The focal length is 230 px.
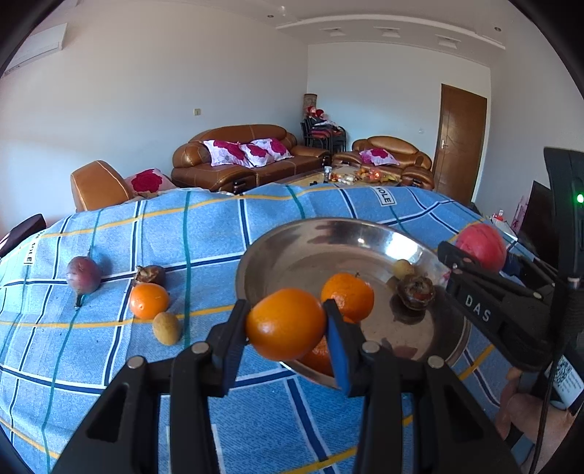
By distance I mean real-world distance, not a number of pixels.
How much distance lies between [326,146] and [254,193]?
369.2 centimetres

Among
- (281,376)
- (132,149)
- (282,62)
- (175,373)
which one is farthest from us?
(282,62)

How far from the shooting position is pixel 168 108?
1.90 metres

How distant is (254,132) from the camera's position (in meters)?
2.78

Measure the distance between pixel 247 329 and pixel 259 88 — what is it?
371.9cm

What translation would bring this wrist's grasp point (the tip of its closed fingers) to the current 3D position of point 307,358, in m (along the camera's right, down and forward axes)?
(0.015, 0.041, 0.010)

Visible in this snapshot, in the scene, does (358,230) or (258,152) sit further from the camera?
(258,152)

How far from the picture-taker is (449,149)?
9.307ft

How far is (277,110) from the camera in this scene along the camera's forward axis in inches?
128.65

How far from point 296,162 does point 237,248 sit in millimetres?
2716

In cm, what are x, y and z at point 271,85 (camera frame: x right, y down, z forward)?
(-23.4, -270.4, 294.4)

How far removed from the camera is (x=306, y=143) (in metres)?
3.77

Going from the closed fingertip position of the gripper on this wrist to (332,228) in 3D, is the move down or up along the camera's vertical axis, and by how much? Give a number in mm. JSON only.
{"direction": "up", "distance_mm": 62}

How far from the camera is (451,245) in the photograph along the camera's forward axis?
149 millimetres

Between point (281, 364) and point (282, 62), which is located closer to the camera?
point (281, 364)

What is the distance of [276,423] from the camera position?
0.384 ft

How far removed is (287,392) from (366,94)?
4.43 meters

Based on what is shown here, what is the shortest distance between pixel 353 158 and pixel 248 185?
1.82 meters

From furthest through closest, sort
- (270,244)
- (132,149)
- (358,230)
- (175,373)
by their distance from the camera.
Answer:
(132,149) > (358,230) > (270,244) > (175,373)

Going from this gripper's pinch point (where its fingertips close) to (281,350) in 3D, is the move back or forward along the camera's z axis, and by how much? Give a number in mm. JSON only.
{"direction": "back", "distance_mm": 39}

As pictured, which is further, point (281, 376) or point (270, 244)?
point (270, 244)

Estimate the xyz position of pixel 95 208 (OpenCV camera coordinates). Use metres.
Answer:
(-0.942, -0.206, 0.794)

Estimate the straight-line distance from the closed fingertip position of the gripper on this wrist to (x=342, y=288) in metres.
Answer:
0.07

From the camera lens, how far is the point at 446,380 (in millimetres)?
49

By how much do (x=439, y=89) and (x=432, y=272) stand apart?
428.3cm

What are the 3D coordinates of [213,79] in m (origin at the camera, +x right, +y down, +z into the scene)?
(-0.936, -2.208, 2.161)

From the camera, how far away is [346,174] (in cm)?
183.8
